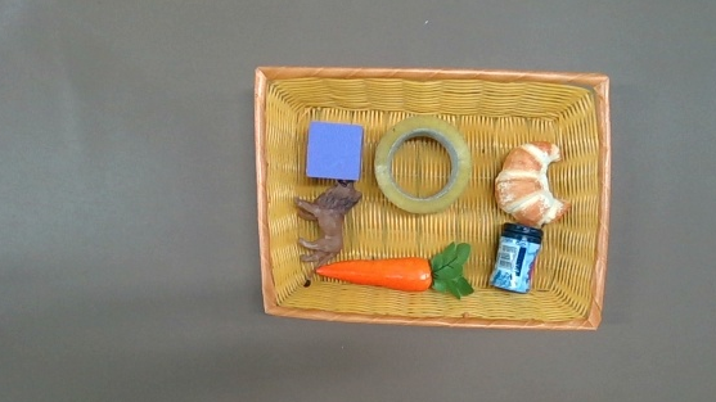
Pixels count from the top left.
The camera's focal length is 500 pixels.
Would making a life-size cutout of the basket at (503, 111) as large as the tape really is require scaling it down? yes
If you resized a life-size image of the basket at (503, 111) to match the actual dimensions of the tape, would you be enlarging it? no
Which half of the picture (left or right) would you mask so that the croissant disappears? right
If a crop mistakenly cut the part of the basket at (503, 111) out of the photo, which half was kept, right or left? left
